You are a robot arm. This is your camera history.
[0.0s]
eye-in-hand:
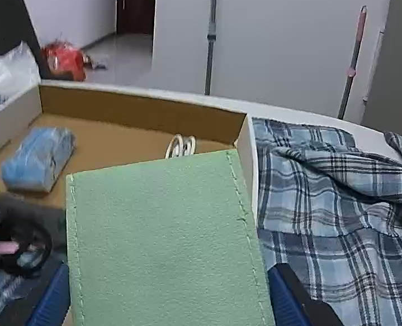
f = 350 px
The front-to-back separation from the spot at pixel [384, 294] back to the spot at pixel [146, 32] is 375 centimetres.
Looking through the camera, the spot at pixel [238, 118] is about 34 centimetres away.
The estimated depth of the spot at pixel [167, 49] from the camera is 138 centimetres.
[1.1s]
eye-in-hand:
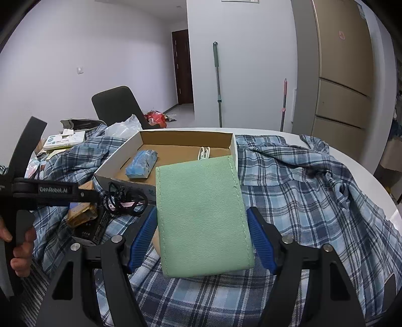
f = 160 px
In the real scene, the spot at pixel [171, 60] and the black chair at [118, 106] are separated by 337 centimetres, point to point.
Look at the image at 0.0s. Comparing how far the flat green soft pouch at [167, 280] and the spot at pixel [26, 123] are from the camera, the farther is the spot at pixel [26, 123].
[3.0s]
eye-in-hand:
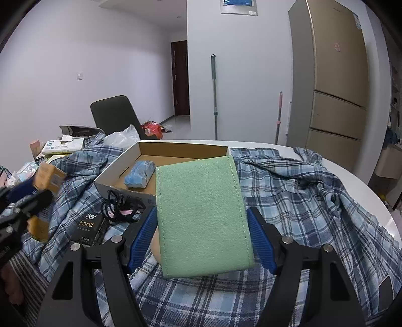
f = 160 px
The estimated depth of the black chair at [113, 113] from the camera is 86 centimetres.
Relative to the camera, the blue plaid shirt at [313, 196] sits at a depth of 23 centimetres.
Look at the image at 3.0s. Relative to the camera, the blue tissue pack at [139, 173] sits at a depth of 28 centimetres.
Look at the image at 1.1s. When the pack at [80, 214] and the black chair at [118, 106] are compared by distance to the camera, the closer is the pack.
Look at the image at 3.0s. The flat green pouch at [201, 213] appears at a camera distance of 11 centimetres.
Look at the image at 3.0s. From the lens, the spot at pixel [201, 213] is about 11 centimetres away.
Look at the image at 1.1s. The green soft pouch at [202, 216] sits 11 centimetres from the camera.
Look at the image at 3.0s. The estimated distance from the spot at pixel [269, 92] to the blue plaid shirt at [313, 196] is 121 centimetres.
